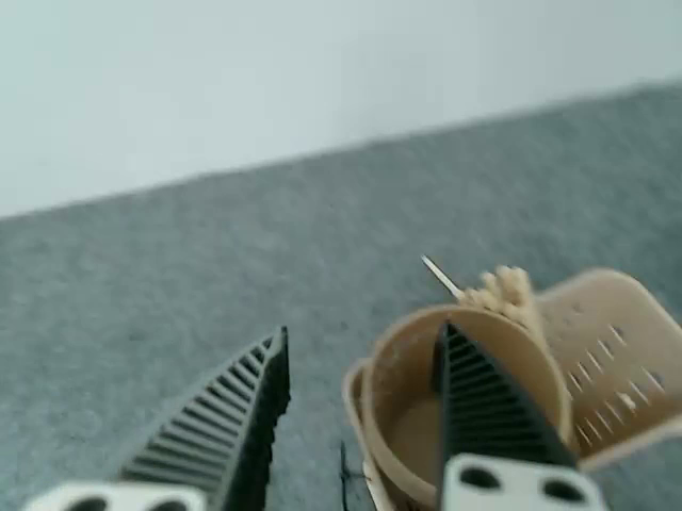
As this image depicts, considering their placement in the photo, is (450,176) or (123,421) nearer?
(123,421)

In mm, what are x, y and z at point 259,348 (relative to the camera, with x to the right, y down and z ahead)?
(-19, 23, 116)

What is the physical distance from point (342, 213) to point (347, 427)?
210 mm

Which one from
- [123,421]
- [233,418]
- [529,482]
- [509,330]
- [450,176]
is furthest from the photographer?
[450,176]

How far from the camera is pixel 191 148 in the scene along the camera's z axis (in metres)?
0.561

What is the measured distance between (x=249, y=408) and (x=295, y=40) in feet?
1.487

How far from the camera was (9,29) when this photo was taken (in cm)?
42.2

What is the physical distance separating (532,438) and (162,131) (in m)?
0.537

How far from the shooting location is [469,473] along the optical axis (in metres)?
0.076

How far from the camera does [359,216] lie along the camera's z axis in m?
0.477

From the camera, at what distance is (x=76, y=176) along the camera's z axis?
1.845ft

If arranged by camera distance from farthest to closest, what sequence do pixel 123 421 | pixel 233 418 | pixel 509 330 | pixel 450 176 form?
pixel 450 176 → pixel 123 421 → pixel 509 330 → pixel 233 418

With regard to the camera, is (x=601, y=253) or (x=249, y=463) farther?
(x=601, y=253)

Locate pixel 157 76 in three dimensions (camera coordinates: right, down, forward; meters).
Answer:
(-0.180, -0.178, 0.481)

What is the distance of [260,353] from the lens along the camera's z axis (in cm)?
11.6

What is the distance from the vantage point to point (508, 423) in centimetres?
8.8

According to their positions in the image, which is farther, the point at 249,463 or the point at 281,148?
the point at 281,148

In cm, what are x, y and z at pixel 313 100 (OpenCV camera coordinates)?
(-2.8, -17.1, 53.6)

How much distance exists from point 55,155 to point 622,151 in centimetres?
61.8

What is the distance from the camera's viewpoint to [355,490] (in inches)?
13.04

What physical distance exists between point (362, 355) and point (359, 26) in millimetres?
320

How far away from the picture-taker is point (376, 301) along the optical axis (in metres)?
0.414

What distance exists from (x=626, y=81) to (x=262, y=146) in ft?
1.388
